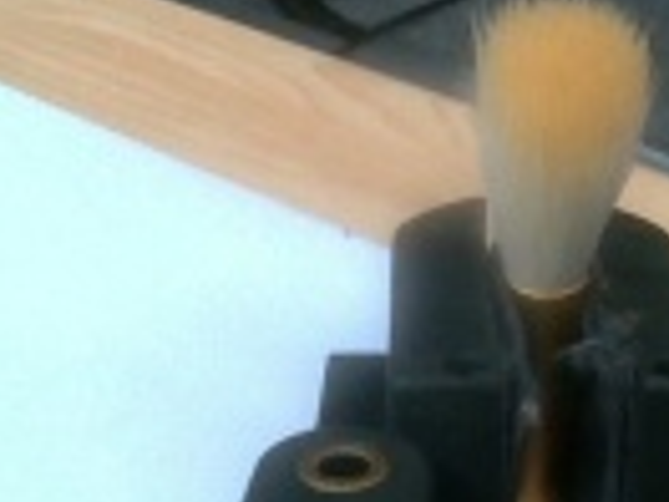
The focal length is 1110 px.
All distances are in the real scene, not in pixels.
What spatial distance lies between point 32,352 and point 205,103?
0.149m

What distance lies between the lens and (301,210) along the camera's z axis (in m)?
0.406

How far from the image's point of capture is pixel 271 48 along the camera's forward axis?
47.9cm

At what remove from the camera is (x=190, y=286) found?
358 mm

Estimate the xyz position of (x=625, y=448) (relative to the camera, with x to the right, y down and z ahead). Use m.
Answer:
(0.021, 0.014, 0.077)

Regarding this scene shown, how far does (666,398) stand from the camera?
0.247 ft

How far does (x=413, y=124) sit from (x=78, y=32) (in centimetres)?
16.5

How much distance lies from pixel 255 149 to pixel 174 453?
0.505ft

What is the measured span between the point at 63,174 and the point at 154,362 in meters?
0.098

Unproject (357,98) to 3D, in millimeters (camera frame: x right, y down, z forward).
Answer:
(10, -62, 450)

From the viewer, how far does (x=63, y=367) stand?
1.115ft

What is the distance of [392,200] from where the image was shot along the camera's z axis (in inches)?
15.95

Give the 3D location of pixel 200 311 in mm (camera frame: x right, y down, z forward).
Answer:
(-41, 19, 350)

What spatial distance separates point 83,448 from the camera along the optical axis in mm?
318

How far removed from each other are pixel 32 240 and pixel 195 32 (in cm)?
15.1

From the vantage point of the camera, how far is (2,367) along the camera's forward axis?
0.342 meters

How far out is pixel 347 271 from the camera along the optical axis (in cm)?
35.6
